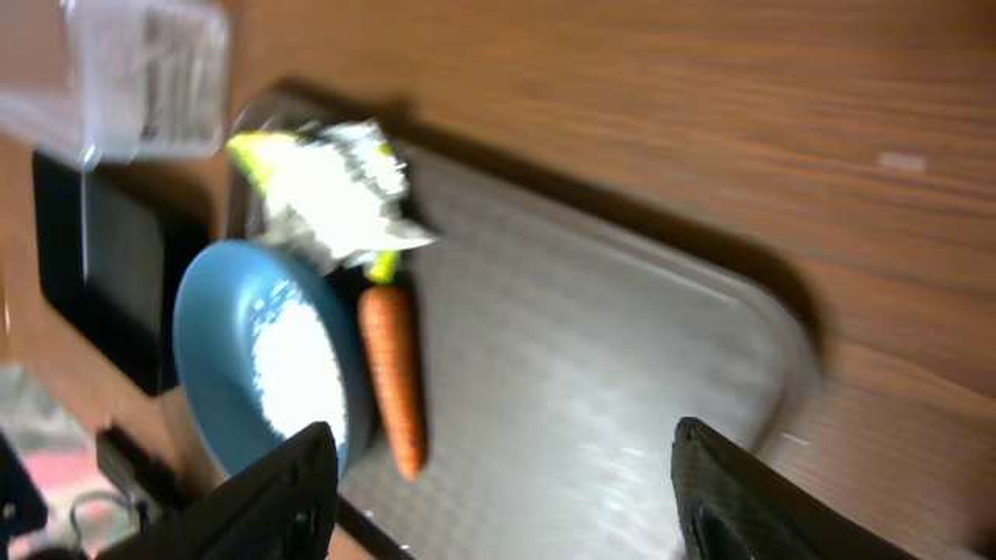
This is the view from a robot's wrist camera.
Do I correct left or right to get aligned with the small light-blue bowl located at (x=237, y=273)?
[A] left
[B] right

A

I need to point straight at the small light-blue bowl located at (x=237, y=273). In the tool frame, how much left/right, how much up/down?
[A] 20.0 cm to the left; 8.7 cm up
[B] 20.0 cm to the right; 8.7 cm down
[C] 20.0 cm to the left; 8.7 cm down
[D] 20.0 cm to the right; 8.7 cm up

C

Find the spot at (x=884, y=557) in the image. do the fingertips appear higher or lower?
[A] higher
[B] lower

A

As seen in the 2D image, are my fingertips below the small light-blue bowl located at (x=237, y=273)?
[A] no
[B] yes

B

